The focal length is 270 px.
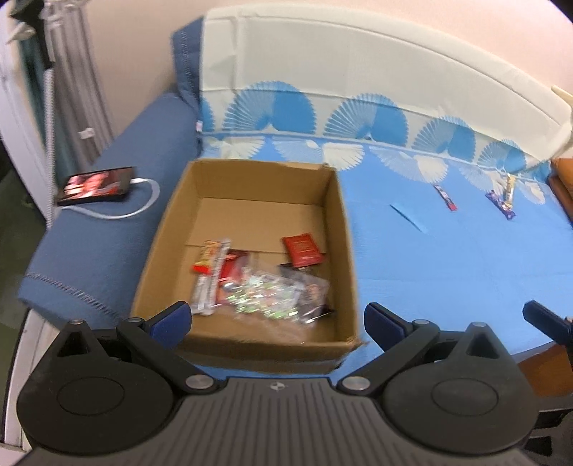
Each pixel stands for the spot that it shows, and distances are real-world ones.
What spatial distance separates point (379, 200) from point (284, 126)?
0.35 metres

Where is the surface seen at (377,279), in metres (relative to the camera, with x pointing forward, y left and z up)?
(0.483, -0.186, -0.076)

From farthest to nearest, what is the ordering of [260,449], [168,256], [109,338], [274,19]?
[274,19]
[168,256]
[109,338]
[260,449]

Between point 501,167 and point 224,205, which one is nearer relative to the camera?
point 224,205

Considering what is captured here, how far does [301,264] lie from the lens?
1.465 feet

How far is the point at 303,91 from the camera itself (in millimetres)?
661

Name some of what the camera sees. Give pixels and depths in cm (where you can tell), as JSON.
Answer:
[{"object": "purple bar", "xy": [501, 206], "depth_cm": 61.8}, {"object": "darker blue blanket", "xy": [107, 222], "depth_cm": 34.8}, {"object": "flat red packet", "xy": [303, 250], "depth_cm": 47.0}, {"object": "red snack bar", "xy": [445, 197], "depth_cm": 63.8}, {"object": "yellowish pack", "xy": [508, 186]}, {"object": "blue fan-print bedspread", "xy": [447, 258], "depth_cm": 51.4}]

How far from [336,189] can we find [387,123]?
43.0 cm

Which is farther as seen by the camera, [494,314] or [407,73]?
[407,73]

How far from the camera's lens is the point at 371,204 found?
610 millimetres

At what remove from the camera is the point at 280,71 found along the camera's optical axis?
623mm

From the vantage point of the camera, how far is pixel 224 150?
0.74 metres

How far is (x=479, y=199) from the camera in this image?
2.114ft

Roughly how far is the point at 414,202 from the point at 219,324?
545mm

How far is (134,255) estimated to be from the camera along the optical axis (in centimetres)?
36.6

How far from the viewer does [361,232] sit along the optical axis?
0.56 meters

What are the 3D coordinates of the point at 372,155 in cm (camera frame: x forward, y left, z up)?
(73.7, -27.7, 25.0)

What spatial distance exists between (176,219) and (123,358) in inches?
14.63
